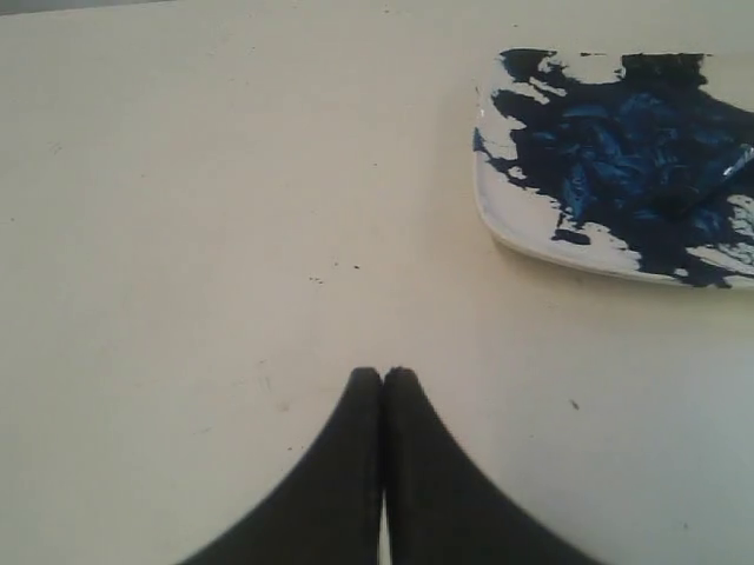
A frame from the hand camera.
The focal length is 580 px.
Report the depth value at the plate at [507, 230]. 305 millimeters
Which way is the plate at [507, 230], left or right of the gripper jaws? right
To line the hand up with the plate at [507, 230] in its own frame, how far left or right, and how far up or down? right by 67 millimeters, then down by 22 millimeters
